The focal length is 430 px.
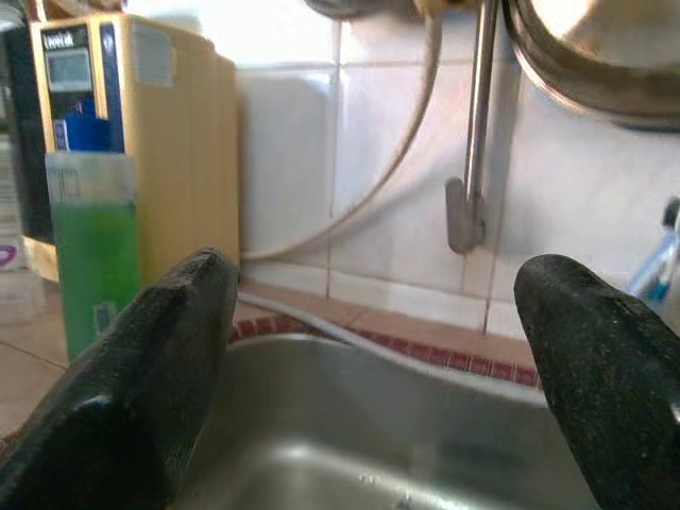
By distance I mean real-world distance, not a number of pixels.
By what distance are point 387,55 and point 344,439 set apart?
39.8cm

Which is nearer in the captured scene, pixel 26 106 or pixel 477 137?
pixel 477 137

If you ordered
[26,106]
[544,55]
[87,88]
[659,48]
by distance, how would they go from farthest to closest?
[26,106], [87,88], [544,55], [659,48]

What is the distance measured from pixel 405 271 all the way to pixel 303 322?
0.410 feet

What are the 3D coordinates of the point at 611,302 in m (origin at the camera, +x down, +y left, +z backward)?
(0.009, -0.047, -0.073)

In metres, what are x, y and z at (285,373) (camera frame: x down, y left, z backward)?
(0.127, 0.054, -0.439)

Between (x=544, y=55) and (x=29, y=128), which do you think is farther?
(x=29, y=128)

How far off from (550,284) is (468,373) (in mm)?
310

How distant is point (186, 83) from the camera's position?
0.41 m

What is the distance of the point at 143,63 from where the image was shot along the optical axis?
0.37 meters

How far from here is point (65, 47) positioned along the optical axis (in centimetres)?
38.6

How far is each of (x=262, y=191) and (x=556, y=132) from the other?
1.082 ft

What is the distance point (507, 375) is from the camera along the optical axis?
0.37 metres

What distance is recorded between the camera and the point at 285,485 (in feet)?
1.41

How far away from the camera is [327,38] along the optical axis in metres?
0.47

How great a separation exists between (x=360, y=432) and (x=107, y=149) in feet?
1.13

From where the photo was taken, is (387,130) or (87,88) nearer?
(87,88)

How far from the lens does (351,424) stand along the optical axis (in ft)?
1.42

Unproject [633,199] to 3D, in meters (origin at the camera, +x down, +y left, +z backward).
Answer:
(-0.044, -0.256, -0.368)

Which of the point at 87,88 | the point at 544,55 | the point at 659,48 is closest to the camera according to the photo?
the point at 659,48

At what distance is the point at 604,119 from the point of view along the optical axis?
0.35 metres

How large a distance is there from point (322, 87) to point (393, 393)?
0.33m

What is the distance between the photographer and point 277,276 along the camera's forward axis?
548mm
